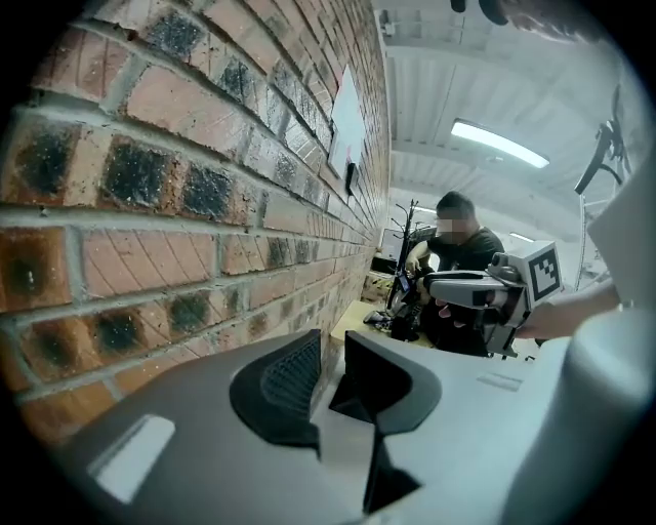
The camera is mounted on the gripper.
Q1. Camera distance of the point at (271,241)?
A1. approx. 0.218 m

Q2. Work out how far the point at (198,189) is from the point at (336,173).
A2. approx. 0.328 m

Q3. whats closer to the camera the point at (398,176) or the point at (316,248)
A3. the point at (316,248)

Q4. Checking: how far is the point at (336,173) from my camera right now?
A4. approx. 0.364 m

